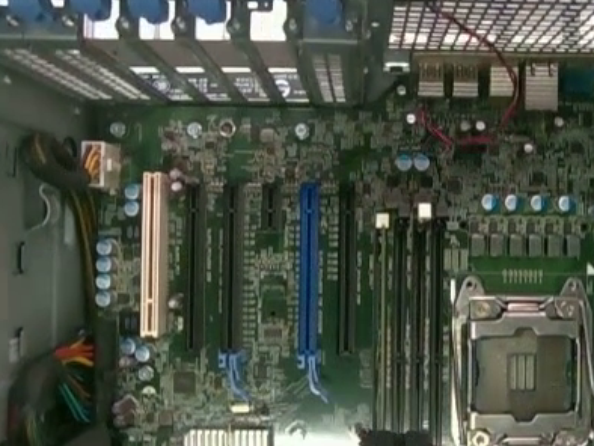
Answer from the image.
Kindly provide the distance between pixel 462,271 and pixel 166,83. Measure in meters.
0.179
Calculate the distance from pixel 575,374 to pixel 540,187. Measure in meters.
0.103
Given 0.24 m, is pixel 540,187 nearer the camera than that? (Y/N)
N
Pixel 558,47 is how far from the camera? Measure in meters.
0.271
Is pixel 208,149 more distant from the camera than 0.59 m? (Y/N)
N
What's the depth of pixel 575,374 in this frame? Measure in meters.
0.305
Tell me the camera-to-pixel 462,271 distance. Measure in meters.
0.315
